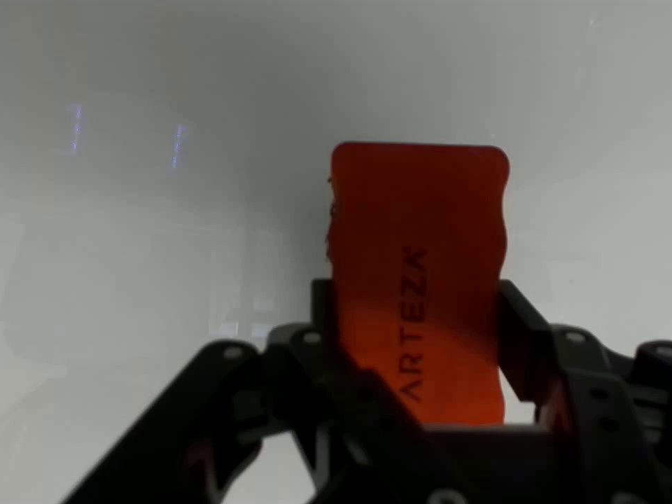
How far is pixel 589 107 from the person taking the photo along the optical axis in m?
0.30

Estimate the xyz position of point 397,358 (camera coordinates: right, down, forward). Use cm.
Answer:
(1.8, 3.1, 14.9)

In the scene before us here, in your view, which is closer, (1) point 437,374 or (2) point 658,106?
(1) point 437,374

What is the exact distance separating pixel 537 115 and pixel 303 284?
0.16 m

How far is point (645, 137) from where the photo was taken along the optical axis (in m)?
0.31

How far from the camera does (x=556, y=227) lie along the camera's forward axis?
0.29 metres

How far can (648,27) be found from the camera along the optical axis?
30.9cm

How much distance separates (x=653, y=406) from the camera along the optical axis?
0.12 metres

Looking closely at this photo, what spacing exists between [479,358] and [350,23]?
0.624 ft

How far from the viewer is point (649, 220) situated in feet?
1.01

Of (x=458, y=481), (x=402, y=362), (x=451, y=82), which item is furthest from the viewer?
(x=451, y=82)

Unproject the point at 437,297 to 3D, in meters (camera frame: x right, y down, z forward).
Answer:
(0.030, 0.013, 0.152)

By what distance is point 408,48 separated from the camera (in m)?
0.27

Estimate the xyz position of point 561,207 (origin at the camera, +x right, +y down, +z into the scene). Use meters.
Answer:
(0.125, -0.025, 0.291)

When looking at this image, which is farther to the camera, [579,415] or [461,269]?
[461,269]

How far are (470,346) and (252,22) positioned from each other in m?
0.19

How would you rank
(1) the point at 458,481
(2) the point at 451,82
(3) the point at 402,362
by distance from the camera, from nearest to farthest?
1. (1) the point at 458,481
2. (3) the point at 402,362
3. (2) the point at 451,82

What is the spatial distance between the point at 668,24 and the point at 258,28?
0.797 feet

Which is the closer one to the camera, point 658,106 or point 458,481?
point 458,481

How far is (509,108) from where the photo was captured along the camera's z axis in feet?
0.93

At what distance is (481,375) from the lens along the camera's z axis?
153 millimetres

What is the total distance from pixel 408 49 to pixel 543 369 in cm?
19.7

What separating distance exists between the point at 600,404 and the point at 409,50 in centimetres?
21.9
